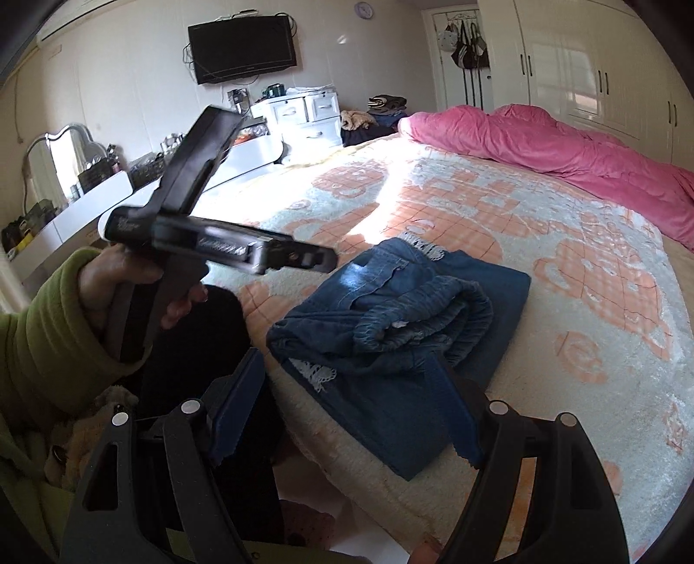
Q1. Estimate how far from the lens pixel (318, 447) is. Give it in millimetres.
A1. 201mm

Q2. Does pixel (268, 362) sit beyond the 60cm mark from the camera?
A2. no

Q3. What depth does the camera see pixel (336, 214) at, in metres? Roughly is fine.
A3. 0.49m

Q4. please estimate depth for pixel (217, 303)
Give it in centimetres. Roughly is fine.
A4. 33cm

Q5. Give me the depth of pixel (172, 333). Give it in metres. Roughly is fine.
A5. 0.27m

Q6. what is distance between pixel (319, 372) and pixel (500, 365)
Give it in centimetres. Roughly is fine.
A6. 16cm

